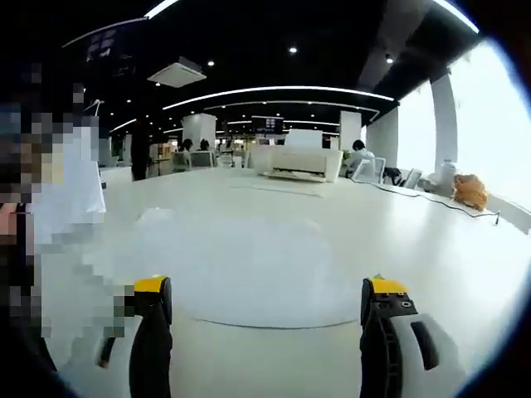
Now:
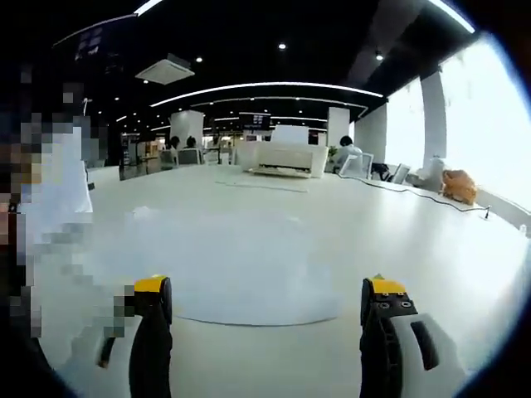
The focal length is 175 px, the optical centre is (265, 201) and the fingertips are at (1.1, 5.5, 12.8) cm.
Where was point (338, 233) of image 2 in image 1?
[353, 238]
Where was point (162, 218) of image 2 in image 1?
[172, 220]
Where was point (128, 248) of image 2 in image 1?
[138, 249]
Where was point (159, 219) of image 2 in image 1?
[169, 220]
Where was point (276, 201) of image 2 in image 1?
[292, 205]
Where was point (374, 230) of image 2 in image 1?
[386, 235]
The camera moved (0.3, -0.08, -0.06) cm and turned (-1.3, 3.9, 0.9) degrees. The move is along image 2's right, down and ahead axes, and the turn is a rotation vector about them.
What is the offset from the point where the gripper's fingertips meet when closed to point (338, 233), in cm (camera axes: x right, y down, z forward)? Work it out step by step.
Match in image 1: (353, 238)
Lens distortion: too large to triangulate
Depth ≈ 23.4 cm
Right of the camera ≈ 10.4 cm
Down from the camera ≈ 4.6 cm
Offset = (right, down, depth) - fingertips = (10.4, 4.6, 23.4) - (1.1, 5.5, 12.8) = (9.3, -0.9, 10.6) cm
Between the fingers? no
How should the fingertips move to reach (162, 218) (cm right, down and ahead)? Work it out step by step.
Match in image 1: (172, 220)
Lens distortion: too large to triangulate
Depth ≈ 24.7 cm
Right of the camera ≈ -16.8 cm
Down from the camera ≈ 2.7 cm
Offset = (right, down, depth) - fingertips = (-16.8, 2.7, 24.7) - (1.1, 5.5, 12.8) = (-17.9, -2.8, 11.9) cm
Between the fingers? no
